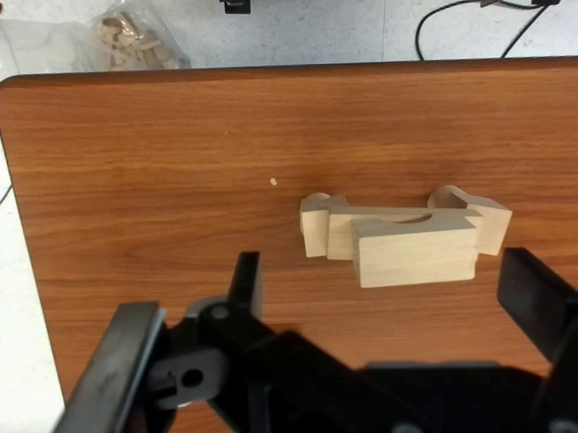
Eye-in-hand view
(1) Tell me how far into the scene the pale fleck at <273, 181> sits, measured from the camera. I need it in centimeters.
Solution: 34.8
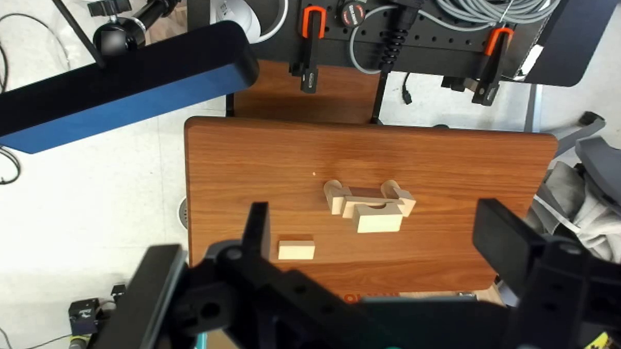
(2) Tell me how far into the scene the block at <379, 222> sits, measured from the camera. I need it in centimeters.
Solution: 55.0
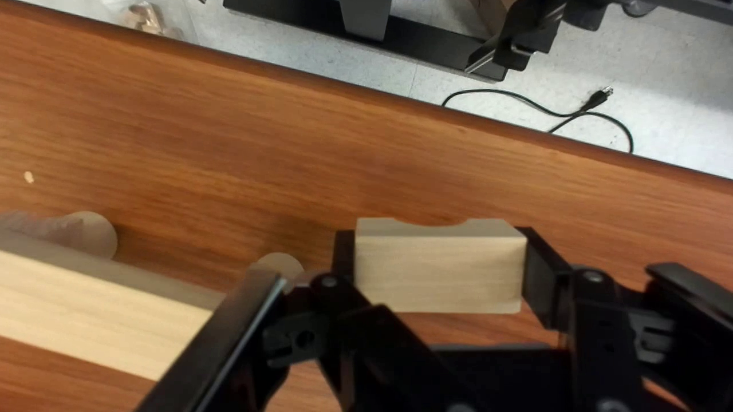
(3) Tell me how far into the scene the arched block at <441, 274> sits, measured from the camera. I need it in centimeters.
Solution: 15.6
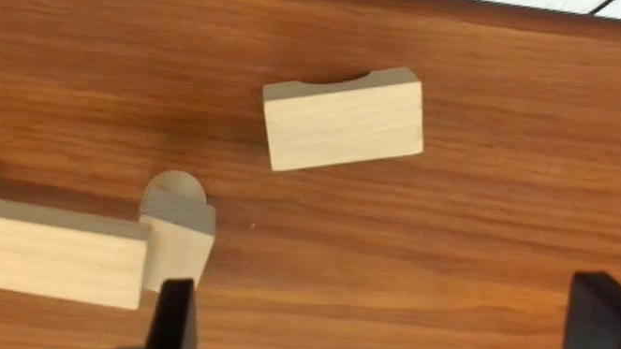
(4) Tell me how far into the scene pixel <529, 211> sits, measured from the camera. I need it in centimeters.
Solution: 35.4
